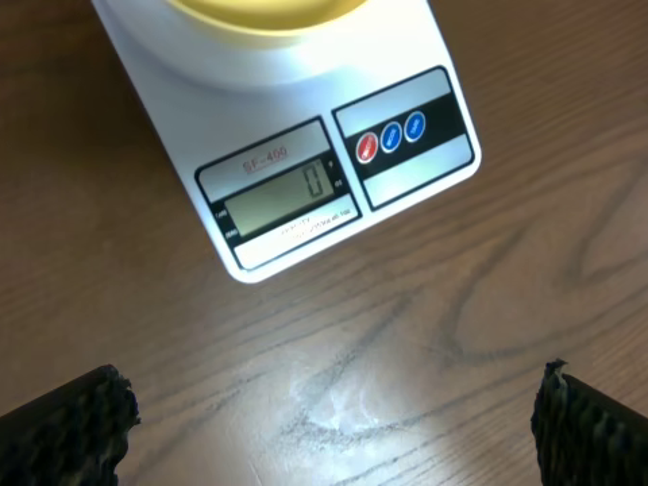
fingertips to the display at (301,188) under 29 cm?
Yes
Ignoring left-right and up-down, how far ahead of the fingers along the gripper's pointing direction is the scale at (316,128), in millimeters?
147
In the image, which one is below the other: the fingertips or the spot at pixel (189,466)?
The spot at pixel (189,466)
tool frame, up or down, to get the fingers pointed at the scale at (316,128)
up
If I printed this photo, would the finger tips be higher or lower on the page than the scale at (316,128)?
Lower
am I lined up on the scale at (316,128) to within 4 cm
Yes
